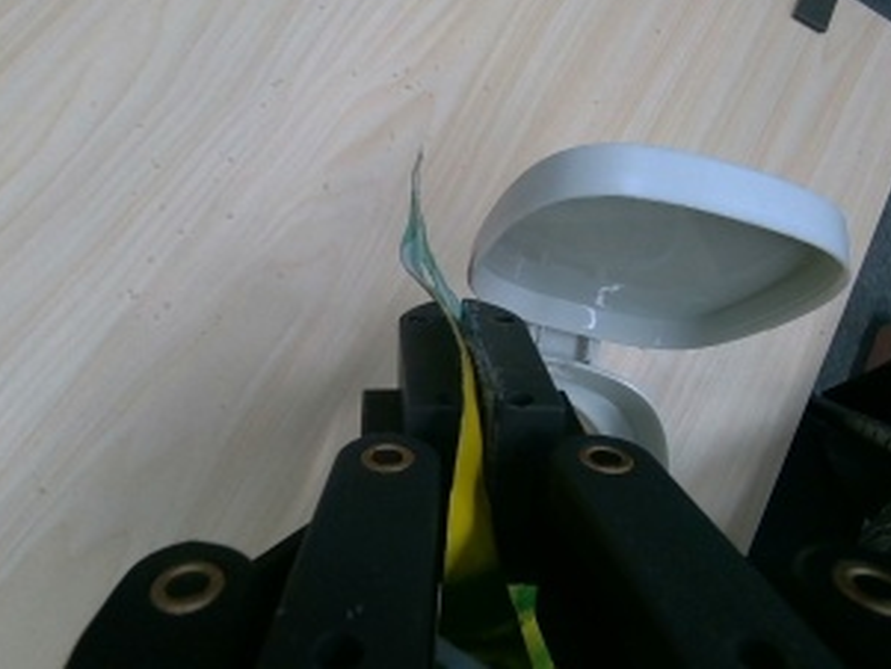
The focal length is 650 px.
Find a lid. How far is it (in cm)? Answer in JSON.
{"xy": [655, 247], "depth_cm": 15.1}
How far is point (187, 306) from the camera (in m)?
0.275
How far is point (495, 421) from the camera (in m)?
0.081
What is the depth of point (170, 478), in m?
0.258
